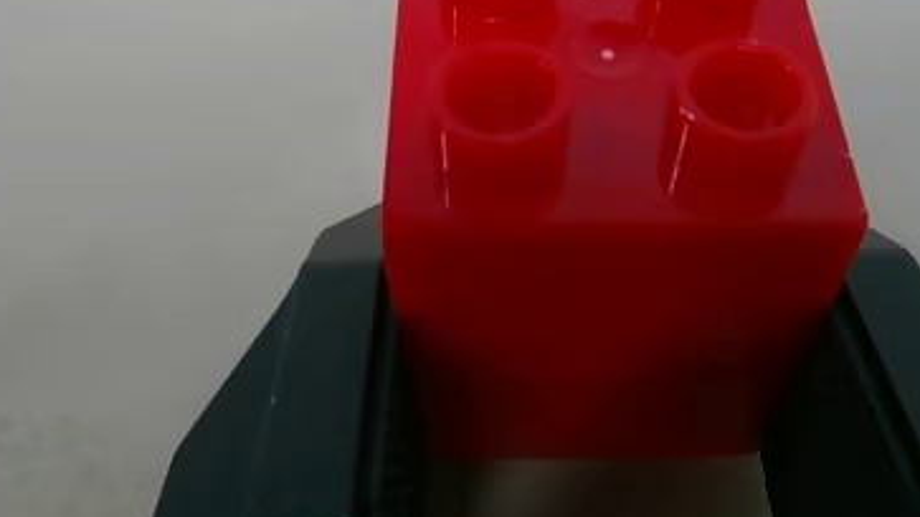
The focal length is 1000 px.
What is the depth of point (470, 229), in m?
0.07
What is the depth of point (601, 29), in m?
0.08
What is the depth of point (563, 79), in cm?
6.6
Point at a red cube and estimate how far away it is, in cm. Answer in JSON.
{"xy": [627, 209], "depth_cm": 6.5}
